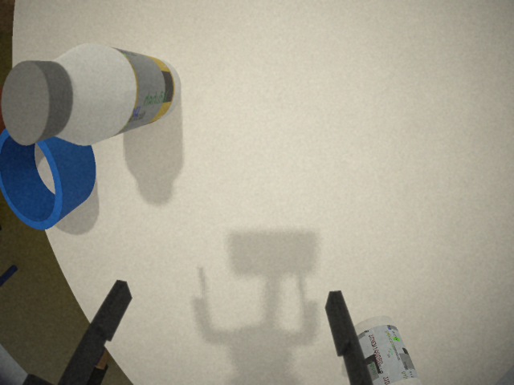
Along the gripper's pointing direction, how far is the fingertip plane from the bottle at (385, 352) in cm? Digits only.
6.1
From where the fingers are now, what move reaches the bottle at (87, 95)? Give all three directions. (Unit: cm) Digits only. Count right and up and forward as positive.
-5.2, 7.5, 1.8
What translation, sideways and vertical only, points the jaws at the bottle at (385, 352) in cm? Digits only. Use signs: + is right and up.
14.5, -16.0
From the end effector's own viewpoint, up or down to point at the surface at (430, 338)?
down
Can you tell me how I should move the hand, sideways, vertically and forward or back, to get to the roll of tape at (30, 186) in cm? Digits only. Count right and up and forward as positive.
-20.6, 0.7, 10.2
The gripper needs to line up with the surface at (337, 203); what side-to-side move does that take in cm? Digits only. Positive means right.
7.7
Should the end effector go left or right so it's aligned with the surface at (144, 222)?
left
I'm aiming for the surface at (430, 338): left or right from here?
right
